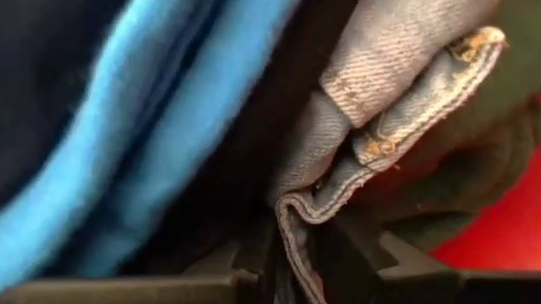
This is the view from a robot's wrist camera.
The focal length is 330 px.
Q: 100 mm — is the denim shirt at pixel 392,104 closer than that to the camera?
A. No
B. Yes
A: B.
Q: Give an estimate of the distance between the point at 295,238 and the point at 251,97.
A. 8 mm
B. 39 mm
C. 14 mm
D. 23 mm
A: B.
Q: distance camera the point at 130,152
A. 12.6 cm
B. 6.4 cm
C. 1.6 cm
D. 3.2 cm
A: B.
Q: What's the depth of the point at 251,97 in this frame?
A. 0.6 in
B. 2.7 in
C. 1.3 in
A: B.
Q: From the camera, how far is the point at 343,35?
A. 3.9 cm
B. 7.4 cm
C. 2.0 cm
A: B.
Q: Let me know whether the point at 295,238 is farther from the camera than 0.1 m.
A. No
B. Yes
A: A.
